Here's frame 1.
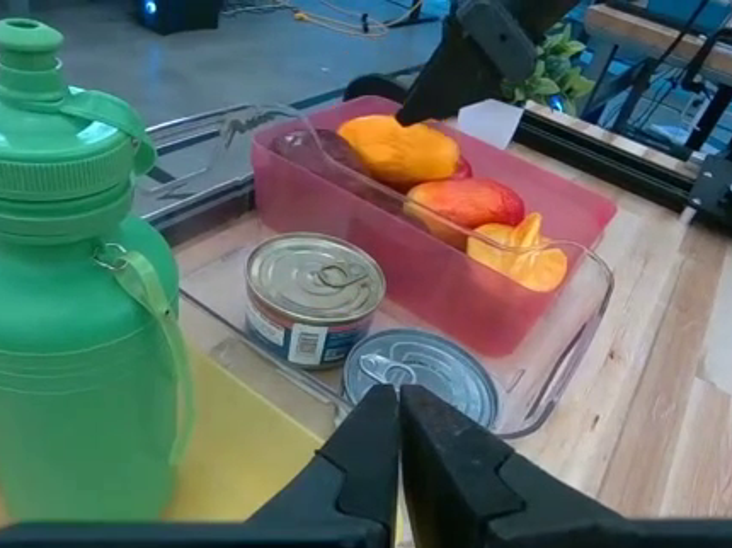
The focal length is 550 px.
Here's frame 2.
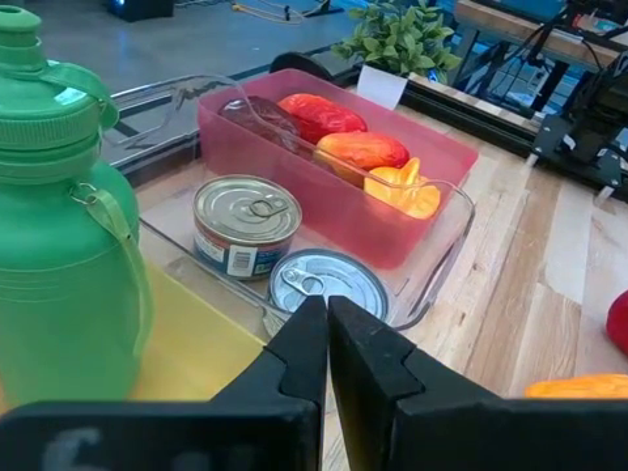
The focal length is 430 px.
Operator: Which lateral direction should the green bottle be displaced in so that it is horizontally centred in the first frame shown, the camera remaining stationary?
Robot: right
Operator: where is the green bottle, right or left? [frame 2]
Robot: left
